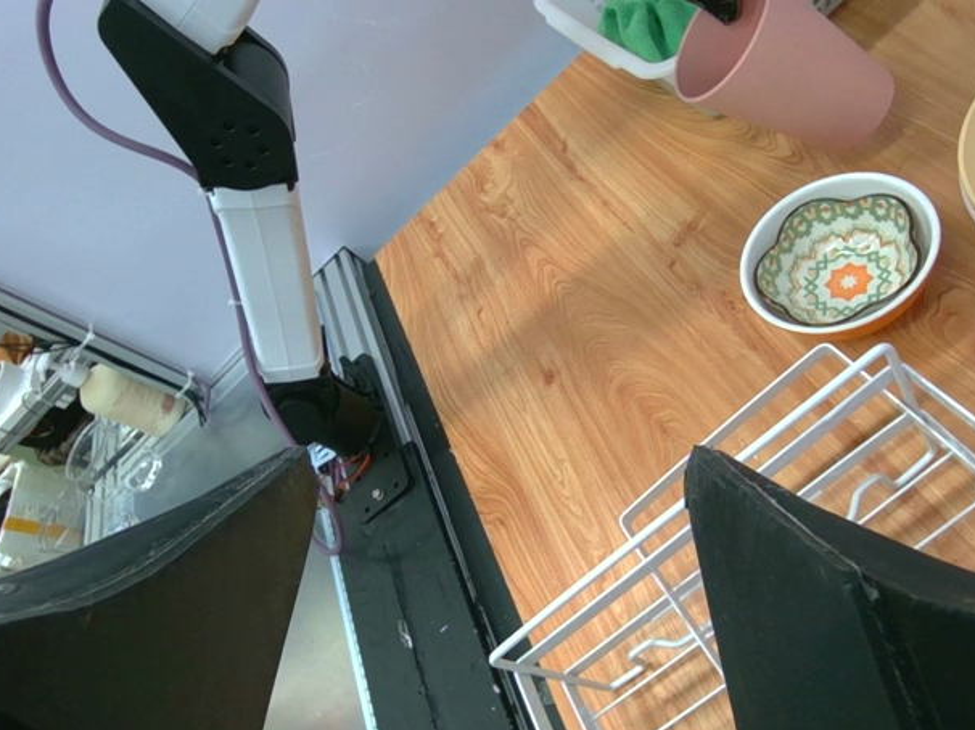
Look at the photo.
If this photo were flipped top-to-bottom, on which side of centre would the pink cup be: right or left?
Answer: right
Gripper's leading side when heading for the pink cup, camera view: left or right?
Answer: right
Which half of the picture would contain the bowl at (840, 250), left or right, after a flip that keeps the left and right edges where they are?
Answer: right
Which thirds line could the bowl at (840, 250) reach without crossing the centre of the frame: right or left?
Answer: right
